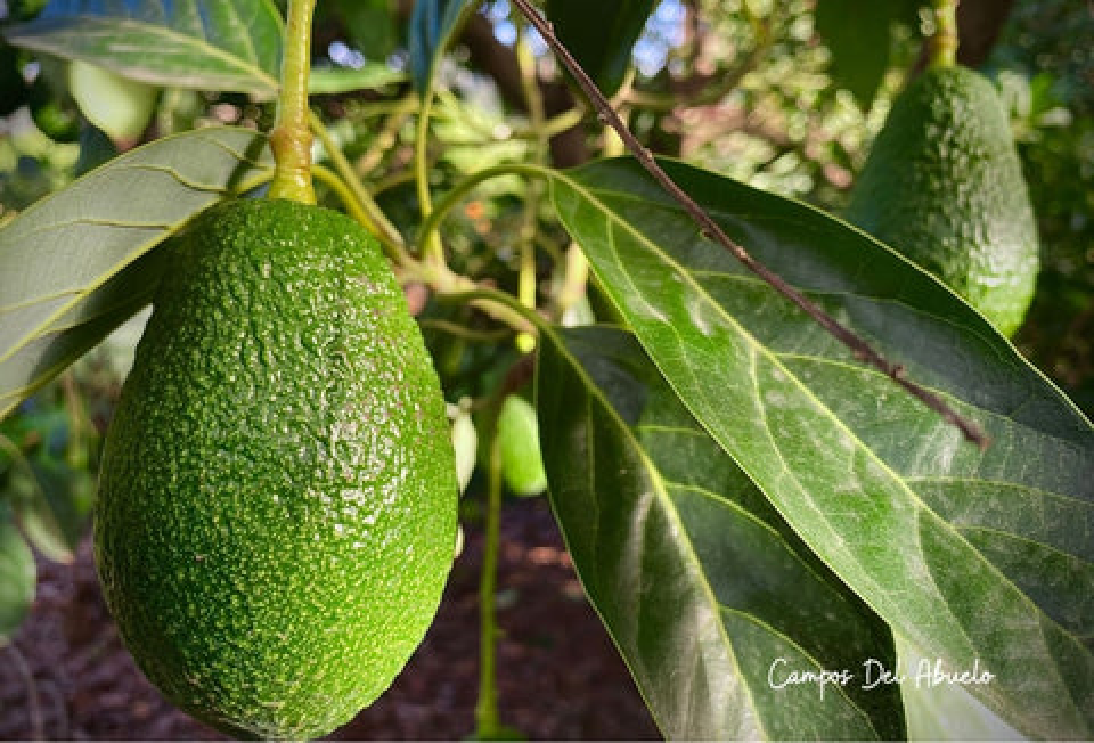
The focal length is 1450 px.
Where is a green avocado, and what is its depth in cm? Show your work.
Location: (953, 192)
Edge pixels: (912, 83), (1008, 333)
Size in the image = √((1008 - 912)² + (333 - 83)²) = 268 px
Physical size ≈ 9.5 cm
Depth = focal length · physical size / size in the image = 1450 · 9.5 / 268 = 51.4 cm
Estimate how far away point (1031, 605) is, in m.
0.392
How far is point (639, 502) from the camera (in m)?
0.467
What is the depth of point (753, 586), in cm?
45.4
